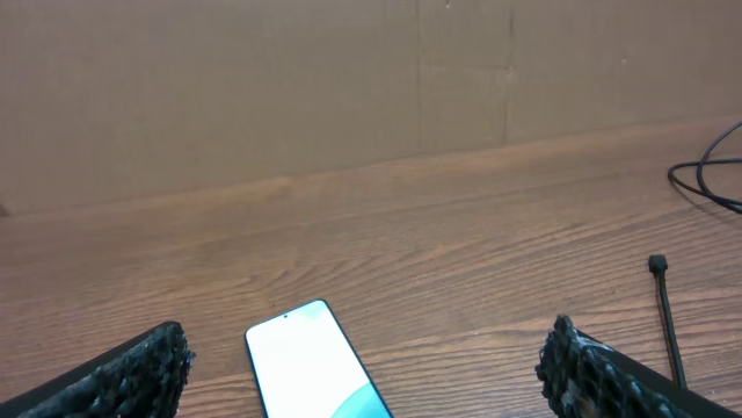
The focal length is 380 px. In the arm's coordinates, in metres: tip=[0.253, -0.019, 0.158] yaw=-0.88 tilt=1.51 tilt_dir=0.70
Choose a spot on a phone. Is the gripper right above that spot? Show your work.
Phone: at (315, 383)
Spot straight below the gripper: below the picture
Gap right in the picture ~ -0.054 m
Gap up in the picture ~ 0.108 m
Picture right, in the arm's axes = (cos(yaw), sin(yaw)) = (cos(-0.88), sin(-0.88)) = (0.637, -0.771)
Picture up, in the arm's axes = (-sin(yaw), cos(yaw)) = (0.771, 0.637)
Move = gap right * picture right + gap up * picture up = -0.054 * (0.637, -0.771) + 0.108 * (0.771, 0.637) = (0.049, 0.110) m
Goal = tip + move = (0.253, -0.019) + (0.049, 0.110) = (0.302, 0.091) m
Distance to move = sqrt(0.049**2 + 0.110**2) = 0.120 m
Lined up (within 0.02 m)? 0.120 >= 0.02, so no
